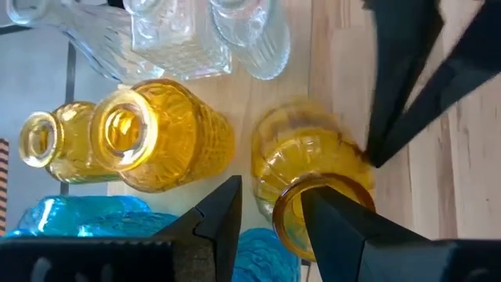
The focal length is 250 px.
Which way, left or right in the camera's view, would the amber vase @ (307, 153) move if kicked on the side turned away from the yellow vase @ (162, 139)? Left.
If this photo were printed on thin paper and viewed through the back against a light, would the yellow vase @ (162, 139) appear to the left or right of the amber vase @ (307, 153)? Right.
